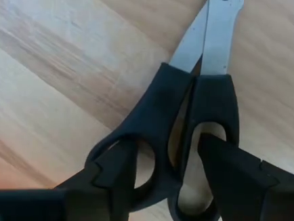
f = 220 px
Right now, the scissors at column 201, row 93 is 1.3 inches from the gripper tips.
